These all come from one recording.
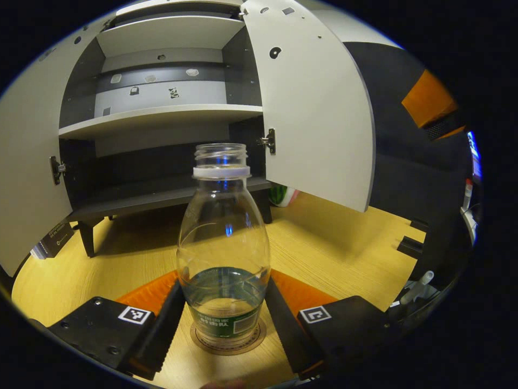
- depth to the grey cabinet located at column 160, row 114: 10 in
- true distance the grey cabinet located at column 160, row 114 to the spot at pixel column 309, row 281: 17 in
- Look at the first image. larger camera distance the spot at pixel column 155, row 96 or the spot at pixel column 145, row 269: the spot at pixel column 155, row 96
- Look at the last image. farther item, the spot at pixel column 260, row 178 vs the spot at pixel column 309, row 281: the spot at pixel column 260, row 178
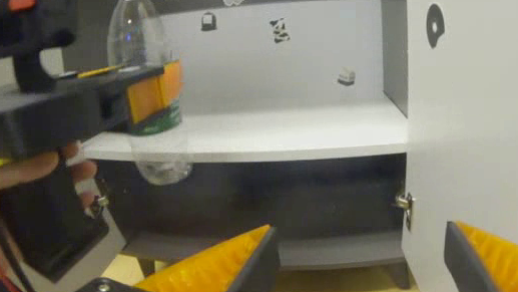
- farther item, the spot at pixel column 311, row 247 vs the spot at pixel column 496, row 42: the spot at pixel column 311, row 247
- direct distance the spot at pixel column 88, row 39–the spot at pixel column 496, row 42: 20 in
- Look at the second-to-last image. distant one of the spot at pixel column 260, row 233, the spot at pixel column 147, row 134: the spot at pixel column 147, row 134
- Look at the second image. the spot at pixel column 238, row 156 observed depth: 15 in
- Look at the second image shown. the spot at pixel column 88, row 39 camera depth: 17 in
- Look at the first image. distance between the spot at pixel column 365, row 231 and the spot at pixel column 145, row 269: 21 in
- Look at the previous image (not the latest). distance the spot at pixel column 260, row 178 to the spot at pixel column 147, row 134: 16 in
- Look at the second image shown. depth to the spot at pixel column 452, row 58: 8 in
